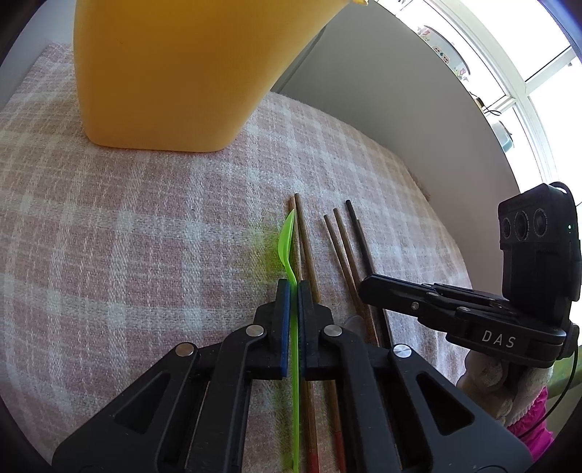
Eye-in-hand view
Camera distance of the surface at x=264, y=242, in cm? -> 13.5cm.
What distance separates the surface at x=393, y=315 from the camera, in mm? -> 174mm.
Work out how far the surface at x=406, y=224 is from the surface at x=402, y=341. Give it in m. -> 0.141m.
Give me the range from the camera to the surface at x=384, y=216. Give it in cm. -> 22.5cm.
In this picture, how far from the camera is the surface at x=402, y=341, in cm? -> 16.8cm.
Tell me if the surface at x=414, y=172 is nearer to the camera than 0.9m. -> Yep.
